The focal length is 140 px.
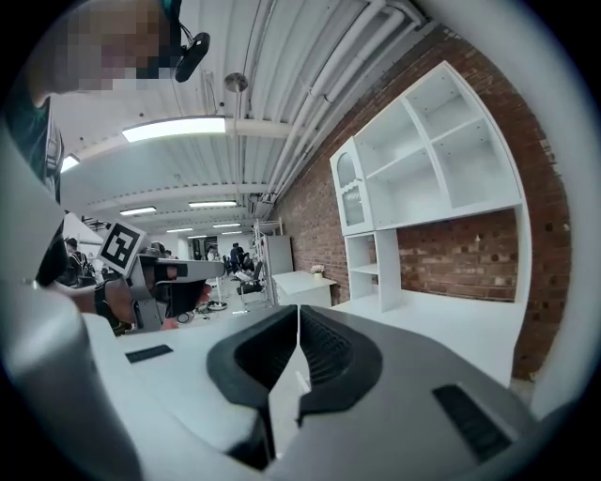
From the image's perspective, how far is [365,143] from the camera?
82.7 cm

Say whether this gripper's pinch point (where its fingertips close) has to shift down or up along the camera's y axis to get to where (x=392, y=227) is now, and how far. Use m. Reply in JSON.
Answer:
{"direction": "up", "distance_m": 0.095}

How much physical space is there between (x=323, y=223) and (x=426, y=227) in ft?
4.060

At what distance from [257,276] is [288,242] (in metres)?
0.967

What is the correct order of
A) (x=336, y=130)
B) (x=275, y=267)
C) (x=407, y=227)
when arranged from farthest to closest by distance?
(x=275, y=267), (x=336, y=130), (x=407, y=227)

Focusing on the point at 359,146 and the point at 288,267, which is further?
the point at 288,267

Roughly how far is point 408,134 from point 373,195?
0.480 m

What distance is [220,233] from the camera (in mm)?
4150

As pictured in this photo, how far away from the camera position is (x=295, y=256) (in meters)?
2.989

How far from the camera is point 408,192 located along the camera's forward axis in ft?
2.393

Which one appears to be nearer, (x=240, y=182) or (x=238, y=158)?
(x=238, y=158)

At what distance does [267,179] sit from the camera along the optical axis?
322.3cm

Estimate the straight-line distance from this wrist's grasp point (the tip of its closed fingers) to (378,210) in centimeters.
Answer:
85.5

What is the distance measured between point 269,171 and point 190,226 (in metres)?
3.298

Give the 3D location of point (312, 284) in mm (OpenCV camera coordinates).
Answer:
(153, 592, 1670)

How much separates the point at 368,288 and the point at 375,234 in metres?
0.521

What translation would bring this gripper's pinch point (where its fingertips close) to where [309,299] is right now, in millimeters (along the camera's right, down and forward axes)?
(115, 650, 1378)

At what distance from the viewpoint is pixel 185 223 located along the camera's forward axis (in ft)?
12.772

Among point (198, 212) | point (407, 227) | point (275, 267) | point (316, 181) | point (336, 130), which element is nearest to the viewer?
point (407, 227)

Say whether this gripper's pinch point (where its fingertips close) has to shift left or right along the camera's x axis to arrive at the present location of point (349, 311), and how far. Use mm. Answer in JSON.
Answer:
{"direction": "right", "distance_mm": 330}

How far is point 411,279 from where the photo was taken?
31.87 inches

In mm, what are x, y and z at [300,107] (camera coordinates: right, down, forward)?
(16, -1604, 1407)

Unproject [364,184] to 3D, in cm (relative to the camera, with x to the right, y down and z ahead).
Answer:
(38.8, -30.6, 77.2)

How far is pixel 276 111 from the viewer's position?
140.8cm

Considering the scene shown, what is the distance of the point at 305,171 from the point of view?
2195 mm

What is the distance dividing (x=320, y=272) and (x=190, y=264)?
1.830 meters

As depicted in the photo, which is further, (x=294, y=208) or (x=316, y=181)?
(x=294, y=208)
